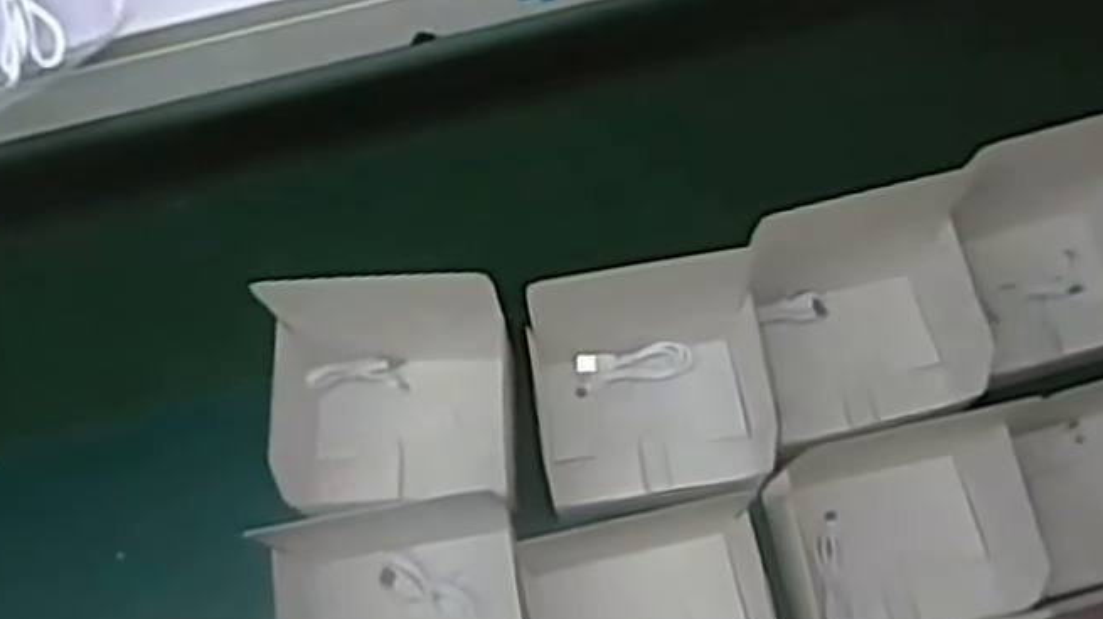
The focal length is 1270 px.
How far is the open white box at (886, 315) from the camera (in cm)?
88.6
